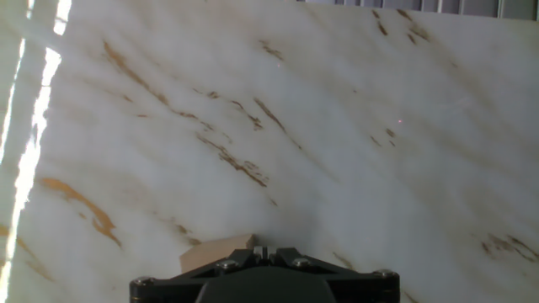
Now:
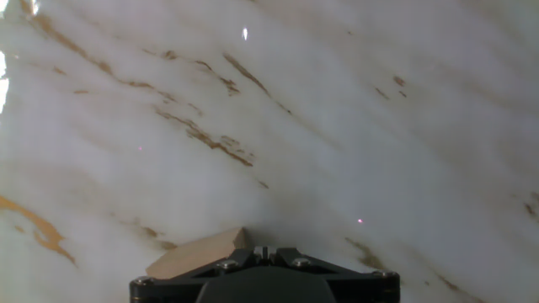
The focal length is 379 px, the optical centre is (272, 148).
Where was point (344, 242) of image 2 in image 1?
[332, 256]
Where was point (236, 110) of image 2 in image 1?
[258, 142]
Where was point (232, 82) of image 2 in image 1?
[257, 120]
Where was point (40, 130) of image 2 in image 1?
[107, 142]
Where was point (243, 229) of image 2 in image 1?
[253, 235]
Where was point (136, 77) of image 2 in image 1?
[184, 109]
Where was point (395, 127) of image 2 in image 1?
[383, 169]
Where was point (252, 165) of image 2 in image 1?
[266, 186]
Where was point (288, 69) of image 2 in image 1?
[303, 114]
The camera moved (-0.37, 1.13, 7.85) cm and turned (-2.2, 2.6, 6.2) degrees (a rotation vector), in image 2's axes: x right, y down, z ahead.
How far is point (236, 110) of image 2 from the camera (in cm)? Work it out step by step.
Match in image 1: (258, 142)
Lens distortion: small
With the camera's turn undone = (258, 142) rotated by (2.2, -2.6, -6.2) degrees = (239, 130)
Parallax in y = 130 - 110 = 20 px
Pixels from centre = 130 - 148 = -18 px
Depth = (focal length * move down - pixels from centre * move ahead) / parallax = (379 * 1.13 - (-18) * 7.85) / 20 = (428.27 - (-141.3)) / 20 = 569.57 / 20 = 28.5 cm
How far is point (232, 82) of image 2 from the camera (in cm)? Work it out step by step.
Match in image 1: (257, 120)
Lens distortion: small
With the camera's turn undone = (257, 120) rotated by (2.2, -2.6, -6.2) degrees = (236, 108)
Parallax in y = 108 - 82 = 26 px
Pixels from centre = 108 - 148 = -40 px
Depth = (focal length * move down - pixels from centre * move ahead) / parallax = (379 * 1.13 - (-40) * 7.85) / 26 = (428.27 - (-314)) / 26 = 742.27 / 26 = 28.5 cm
